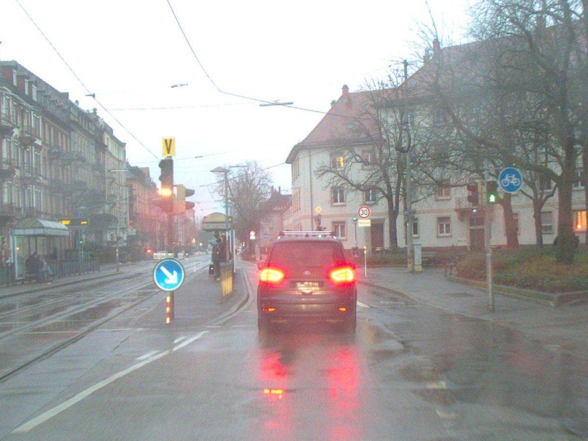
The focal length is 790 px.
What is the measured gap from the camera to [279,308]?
44.5 ft

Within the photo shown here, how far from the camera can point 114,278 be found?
15841mm

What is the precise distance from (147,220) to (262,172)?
2.56m

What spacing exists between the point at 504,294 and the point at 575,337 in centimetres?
993

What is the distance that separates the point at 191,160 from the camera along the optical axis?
17.0 meters

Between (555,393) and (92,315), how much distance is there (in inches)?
405

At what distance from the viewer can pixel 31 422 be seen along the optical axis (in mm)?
6909

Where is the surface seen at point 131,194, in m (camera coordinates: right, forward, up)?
(-3.27, 16.00, 0.49)

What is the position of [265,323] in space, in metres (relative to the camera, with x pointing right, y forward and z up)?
(-0.59, 16.08, -2.00)

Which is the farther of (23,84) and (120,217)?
(23,84)

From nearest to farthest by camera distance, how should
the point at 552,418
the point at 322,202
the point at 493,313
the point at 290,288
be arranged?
the point at 552,418, the point at 290,288, the point at 493,313, the point at 322,202

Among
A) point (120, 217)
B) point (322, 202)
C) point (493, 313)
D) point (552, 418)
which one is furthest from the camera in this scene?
point (322, 202)

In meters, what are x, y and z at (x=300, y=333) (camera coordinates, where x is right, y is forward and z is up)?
(0.11, 13.59, -1.86)

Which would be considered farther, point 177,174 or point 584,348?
point 177,174

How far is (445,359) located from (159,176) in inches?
315

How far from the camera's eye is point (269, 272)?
13.8 metres

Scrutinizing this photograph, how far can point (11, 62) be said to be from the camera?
7406 cm

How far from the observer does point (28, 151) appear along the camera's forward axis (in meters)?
78.4

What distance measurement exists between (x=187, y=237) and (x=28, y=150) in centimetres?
6680

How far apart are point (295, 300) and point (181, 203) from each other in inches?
162

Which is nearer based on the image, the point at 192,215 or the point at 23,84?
the point at 192,215

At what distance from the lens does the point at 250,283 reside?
16.4m

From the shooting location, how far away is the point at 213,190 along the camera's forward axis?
54.4 feet
